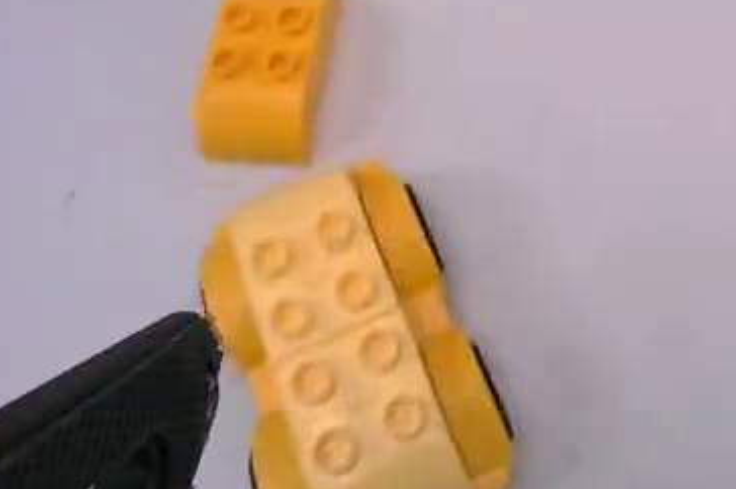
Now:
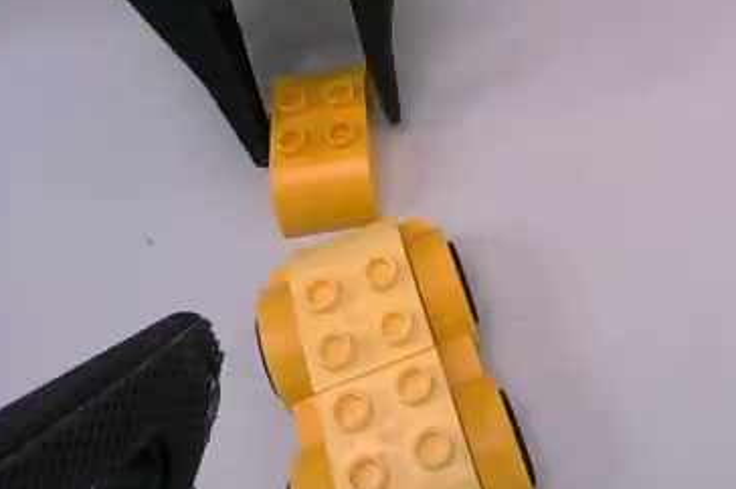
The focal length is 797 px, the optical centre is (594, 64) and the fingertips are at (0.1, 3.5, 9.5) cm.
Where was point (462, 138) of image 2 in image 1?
[405, 57]
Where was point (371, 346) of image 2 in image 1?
[328, 312]
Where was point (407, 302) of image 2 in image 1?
[365, 262]
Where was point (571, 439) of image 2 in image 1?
[546, 383]
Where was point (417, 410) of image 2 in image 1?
[383, 377]
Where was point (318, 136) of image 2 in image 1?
[256, 61]
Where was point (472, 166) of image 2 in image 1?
[423, 94]
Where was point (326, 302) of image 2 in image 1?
[276, 265]
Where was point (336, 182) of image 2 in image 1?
[271, 114]
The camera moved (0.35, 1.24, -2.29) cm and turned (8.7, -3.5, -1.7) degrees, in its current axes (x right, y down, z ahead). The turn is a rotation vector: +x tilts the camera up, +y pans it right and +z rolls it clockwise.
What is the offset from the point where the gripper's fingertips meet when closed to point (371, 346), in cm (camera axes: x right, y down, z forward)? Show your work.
Match in image 1: (328, 312)
Lens distortion: small
With the camera's turn undone = (328, 312) rotated by (-8.7, 3.5, 1.7) degrees = (358, 438)
Disparity in y = 438 - 346 = 92 px
Pixels from centre = 438 - 64 = 374 px
Depth = (focal length * move down - pixels from centre * move ahead) / disparity = (797 * 1.24 - 374 * (-2.29)) / 92 = (988.28 - (-856.46)) / 92 = 1844.74 / 92 = 20.1 cm
Right of the camera ~ -5.7 cm
Down from the camera ~ 7.2 cm
Offset = (right, down, depth) - fingertips = (-5.7, 7.2, 20.1) - (0.1, 3.5, 9.5) = (-5.8, 3.7, 10.6) cm
Between the fingers? no
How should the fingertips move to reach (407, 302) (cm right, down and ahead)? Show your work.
Match in image 1: (365, 262)
Lens distortion: small
With the camera's turn undone = (365, 262) rotated by (-8.7, 3.5, 1.7) degrees = (399, 386)
Disparity in y = 386 - 302 = 84 px
Pixels from centre = 386 - 64 = 322 px
Depth = (focal length * move down - pixels from centre * move ahead) / disparity = (797 * 1.24 - 322 * (-2.29)) / 84 = (988.28 - (-737.38)) / 84 = 1725.66 / 84 = 20.5 cm
Right of the camera = (x - centre x) * depth / focal length = (407 - 594) * 20.5 / 797 = -4.8 cm
Down from the camera = (y - centre y) * depth / focal length = (302 - 64) * 20.5 / 797 = 6.1 cm
Offset = (right, down, depth) - fingertips = (-4.8, 6.1, 20.5) - (0.1, 3.5, 9.5) = (-4.9, 2.6, 11.0) cm
Between the fingers? no
